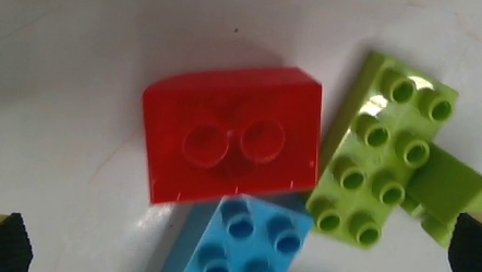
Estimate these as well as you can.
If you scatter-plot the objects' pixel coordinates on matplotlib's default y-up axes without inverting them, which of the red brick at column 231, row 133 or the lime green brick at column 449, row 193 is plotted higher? the lime green brick
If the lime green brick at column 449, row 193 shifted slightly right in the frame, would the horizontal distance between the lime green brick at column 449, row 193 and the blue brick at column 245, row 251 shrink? no
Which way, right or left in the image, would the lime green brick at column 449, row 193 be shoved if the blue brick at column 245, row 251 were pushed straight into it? right
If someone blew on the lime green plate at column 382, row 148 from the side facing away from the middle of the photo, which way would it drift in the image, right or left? left
